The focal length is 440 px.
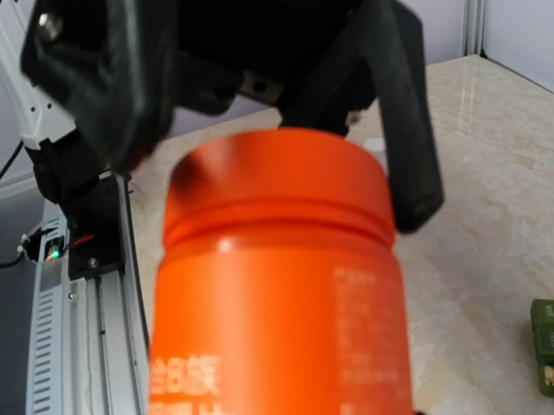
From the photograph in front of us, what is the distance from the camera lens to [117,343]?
0.418 m

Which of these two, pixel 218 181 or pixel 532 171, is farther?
pixel 532 171

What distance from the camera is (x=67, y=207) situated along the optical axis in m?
0.515

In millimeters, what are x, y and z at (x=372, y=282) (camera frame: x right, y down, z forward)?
(16, 12, 70)

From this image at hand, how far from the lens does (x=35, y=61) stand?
10.1 cm

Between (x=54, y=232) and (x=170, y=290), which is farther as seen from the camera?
(x=54, y=232)

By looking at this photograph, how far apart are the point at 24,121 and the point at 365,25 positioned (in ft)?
1.359

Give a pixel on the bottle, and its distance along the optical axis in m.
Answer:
(277, 286), 0.065 m

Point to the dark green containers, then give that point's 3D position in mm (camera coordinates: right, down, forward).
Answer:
(544, 346), at (222, 113, 317)

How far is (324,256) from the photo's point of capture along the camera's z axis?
6.7 cm

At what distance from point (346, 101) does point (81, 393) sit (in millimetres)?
372

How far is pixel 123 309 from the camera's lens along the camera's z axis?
45.1 centimetres

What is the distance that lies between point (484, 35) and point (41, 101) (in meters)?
0.837

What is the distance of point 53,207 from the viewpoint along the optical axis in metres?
0.623

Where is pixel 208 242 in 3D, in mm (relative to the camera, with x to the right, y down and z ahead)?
(-10, 6, 71)

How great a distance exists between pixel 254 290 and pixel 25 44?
0.095 meters

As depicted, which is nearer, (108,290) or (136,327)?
(136,327)

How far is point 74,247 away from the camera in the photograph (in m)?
0.526

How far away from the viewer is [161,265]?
0.079 m
